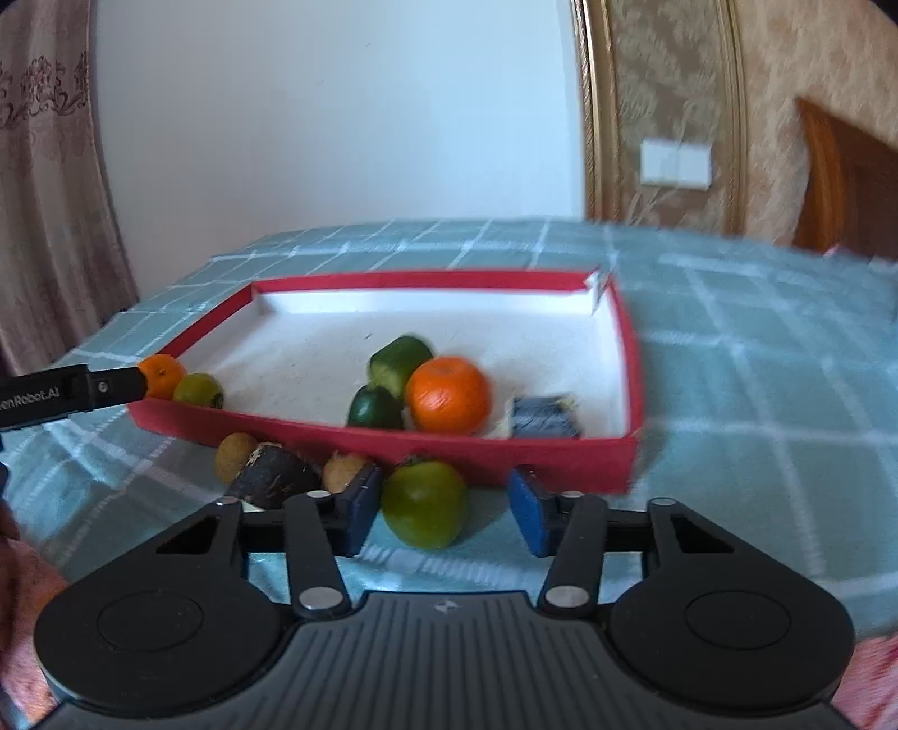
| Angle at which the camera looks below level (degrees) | 31 deg |
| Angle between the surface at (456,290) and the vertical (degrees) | 24 deg |
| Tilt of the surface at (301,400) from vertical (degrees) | 89 deg |
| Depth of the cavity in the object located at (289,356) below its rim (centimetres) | 3 cm |
